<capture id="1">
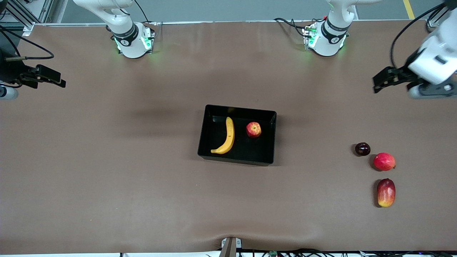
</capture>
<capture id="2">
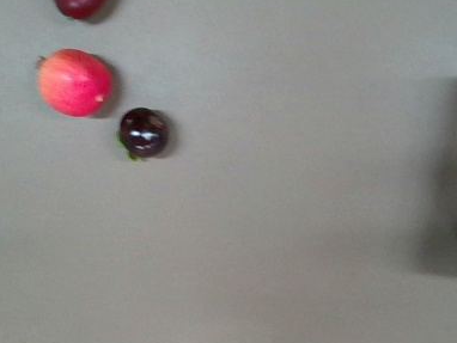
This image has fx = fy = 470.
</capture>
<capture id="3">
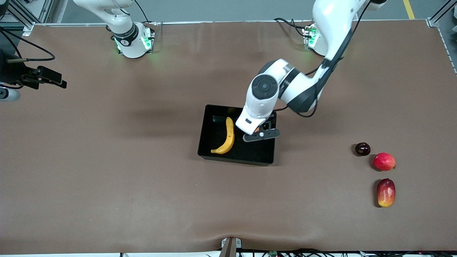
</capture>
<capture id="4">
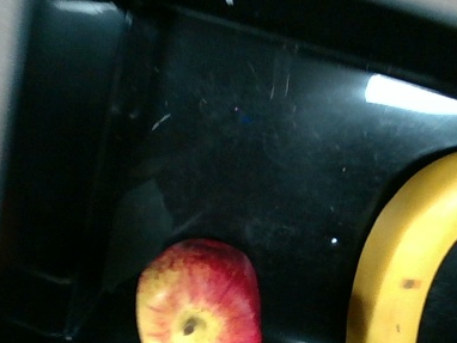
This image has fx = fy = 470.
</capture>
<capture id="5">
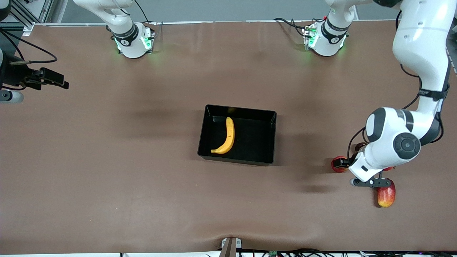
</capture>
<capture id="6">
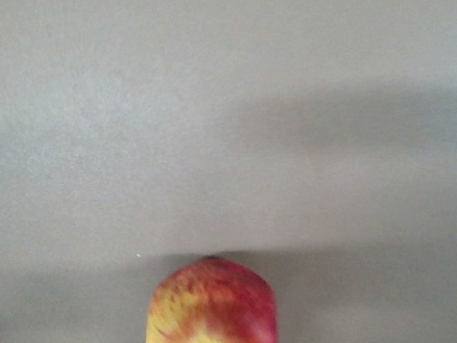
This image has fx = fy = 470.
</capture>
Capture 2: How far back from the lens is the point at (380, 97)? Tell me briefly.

Estimated at 0.567m.

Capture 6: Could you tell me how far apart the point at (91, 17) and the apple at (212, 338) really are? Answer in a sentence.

It's about 0.172m.

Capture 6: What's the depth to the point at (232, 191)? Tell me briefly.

About 0.252m from the camera.

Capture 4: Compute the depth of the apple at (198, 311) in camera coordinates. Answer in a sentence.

I'd say 0.224m.

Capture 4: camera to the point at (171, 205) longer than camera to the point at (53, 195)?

yes

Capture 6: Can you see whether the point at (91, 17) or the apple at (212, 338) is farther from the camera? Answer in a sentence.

My answer is the point at (91, 17).

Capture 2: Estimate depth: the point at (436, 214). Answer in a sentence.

The point at (436, 214) sits about 0.579m away.

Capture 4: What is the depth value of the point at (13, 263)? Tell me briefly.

0.213m.

